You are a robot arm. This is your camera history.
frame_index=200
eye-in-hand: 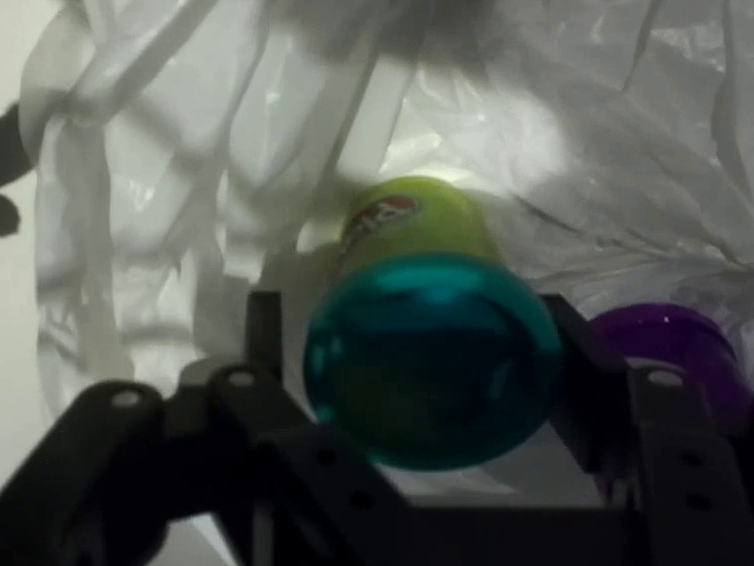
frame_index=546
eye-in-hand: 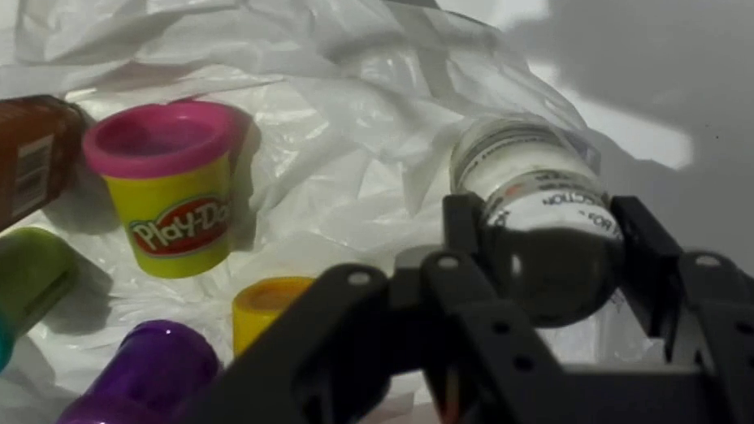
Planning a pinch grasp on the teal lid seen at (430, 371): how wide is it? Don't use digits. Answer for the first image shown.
five centimetres
